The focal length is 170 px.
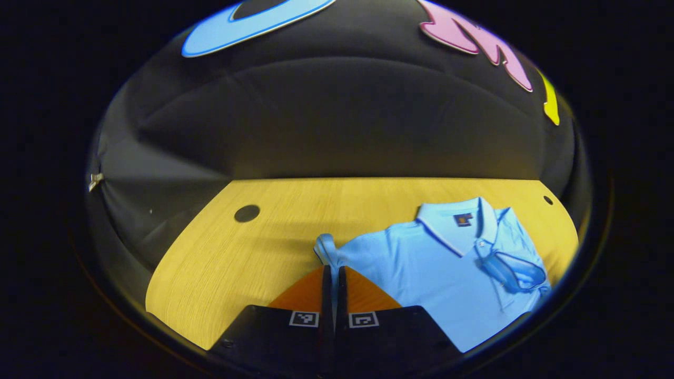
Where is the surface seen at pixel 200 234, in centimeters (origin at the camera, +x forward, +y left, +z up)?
(22.2, 24.3, -8.5)

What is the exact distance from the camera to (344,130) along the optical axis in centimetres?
25.2

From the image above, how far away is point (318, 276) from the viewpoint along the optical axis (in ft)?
0.392

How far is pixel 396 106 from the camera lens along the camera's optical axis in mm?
208

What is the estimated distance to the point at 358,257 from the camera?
0.633 ft

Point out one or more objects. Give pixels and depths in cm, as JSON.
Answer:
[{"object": "wooden table", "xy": [221, 263], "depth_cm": 17.8}, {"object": "light blue polo shirt", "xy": [421, 263], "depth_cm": 17.4}]

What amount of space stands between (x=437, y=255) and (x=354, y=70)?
30.1cm

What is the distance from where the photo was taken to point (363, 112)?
0.224 metres

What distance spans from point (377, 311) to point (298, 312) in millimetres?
42

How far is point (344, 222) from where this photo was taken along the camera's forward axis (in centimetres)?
23.7

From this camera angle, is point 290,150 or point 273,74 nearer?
point 273,74

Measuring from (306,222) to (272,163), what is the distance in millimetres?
165

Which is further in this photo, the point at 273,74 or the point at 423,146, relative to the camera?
the point at 423,146

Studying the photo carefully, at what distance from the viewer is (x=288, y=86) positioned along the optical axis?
7.45 inches

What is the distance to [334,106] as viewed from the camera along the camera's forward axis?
8.56 inches

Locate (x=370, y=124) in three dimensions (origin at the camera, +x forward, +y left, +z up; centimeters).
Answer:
(23.9, -5.5, 12.1)

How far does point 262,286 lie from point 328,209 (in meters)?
0.160

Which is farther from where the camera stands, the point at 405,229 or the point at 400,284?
the point at 405,229
